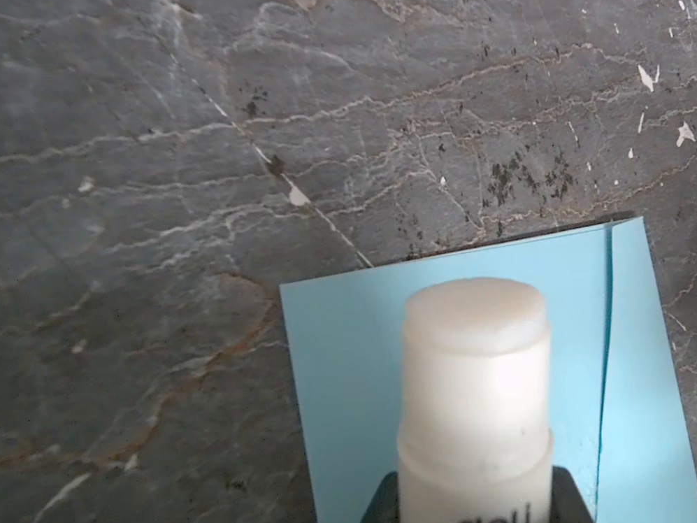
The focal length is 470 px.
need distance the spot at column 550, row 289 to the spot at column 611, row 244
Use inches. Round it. ~1 inch.
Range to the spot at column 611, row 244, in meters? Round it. ~0.13 meters.
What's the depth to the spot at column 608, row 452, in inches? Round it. ~5 inches.
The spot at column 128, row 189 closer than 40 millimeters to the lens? No.
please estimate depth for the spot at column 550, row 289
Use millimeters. ~121 millimeters.
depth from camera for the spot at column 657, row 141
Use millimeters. ~141 millimeters.
